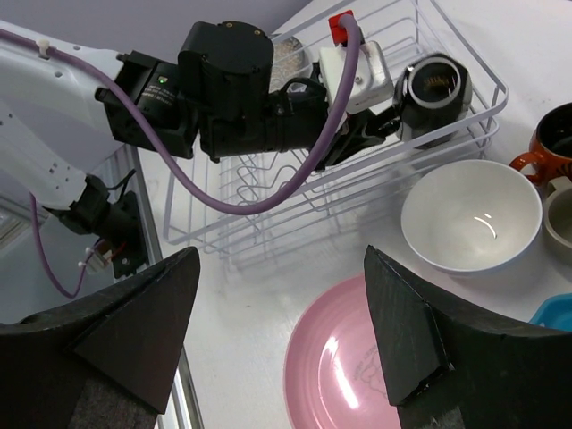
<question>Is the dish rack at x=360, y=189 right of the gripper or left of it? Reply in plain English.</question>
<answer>Relative to my fingers, the dish rack at x=360, y=189 is on my right.</answer>
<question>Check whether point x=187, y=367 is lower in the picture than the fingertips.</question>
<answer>Yes.</answer>
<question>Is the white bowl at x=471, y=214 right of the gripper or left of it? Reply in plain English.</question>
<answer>Relative to my fingers, the white bowl at x=471, y=214 is on my right.</answer>
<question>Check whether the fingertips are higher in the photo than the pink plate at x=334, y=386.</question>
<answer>Yes.</answer>
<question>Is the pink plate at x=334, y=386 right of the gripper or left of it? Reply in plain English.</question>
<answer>Relative to my fingers, the pink plate at x=334, y=386 is on my right.</answer>
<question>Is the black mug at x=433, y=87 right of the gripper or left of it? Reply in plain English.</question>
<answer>Relative to my fingers, the black mug at x=433, y=87 is on my right.</answer>
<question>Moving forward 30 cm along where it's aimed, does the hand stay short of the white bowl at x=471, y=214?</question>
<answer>no</answer>
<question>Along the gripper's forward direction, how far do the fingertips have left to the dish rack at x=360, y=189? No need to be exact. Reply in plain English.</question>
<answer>The dish rack at x=360, y=189 lies ahead of the gripper tips, along the gripper axis, by 25 cm.</answer>
